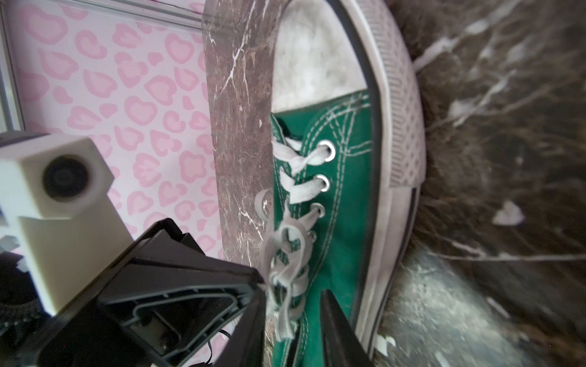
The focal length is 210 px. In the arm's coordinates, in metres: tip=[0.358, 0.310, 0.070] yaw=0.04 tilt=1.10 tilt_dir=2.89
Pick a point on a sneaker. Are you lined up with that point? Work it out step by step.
Sneaker: pixel (346, 116)
Where the gripper would land if lowered vertically: (340, 280)
Error right in the image ~ 0.006 m
Error up in the image ~ 0.077 m
Image right, in the arm's axes = (cos(yaw), sin(yaw)) = (cos(0.04), sin(0.04)) = (0.999, 0.040)
Image up, in the arm's axes = (-sin(yaw), cos(yaw)) = (-0.040, 0.999)
Move = error right * image right + error up * image up = 0.006 * (0.999, 0.040) + 0.077 * (-0.040, 0.999) = (0.003, 0.077) m
Goal = tip + move = (0.358, 0.310) + (0.003, 0.077) = (0.361, 0.387) m
Length of the move = sqrt(0.003**2 + 0.077**2) = 0.077 m
Lined up (within 0.02 m)? 0.077 >= 0.02, so no
